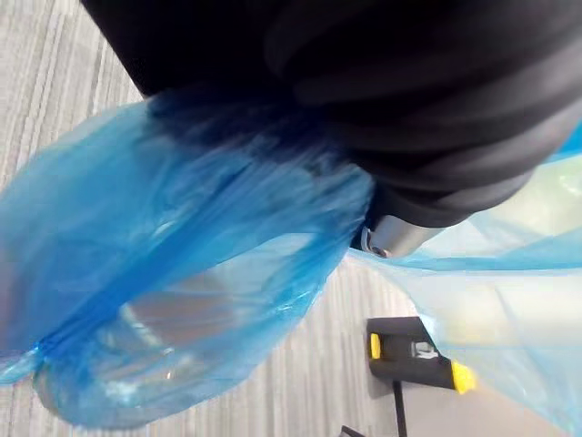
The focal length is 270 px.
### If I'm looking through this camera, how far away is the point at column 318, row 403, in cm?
104.8 centimetres

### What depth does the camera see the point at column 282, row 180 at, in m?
0.089 metres

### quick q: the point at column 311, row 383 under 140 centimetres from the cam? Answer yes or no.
Yes

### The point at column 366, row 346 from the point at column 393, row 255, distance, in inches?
57.7 inches

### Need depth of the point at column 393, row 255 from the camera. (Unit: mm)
106 millimetres

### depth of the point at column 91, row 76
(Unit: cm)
62.5 centimetres

